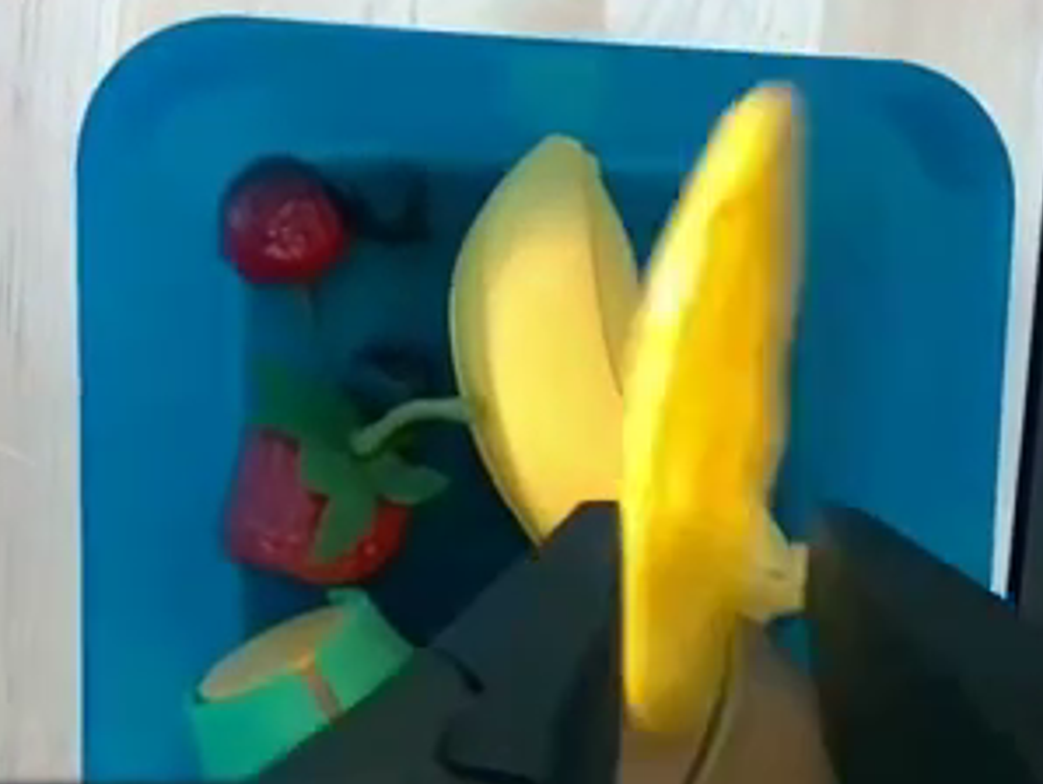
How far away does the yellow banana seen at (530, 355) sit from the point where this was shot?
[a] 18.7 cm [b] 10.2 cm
[a]
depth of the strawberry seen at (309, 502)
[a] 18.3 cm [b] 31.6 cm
[a]
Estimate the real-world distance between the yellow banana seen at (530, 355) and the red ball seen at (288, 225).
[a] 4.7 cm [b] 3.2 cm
[a]
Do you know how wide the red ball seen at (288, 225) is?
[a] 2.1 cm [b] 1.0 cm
[a]
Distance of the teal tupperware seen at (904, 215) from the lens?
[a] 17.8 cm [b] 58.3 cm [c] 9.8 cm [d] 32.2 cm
[a]
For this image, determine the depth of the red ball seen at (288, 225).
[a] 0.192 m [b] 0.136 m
[a]
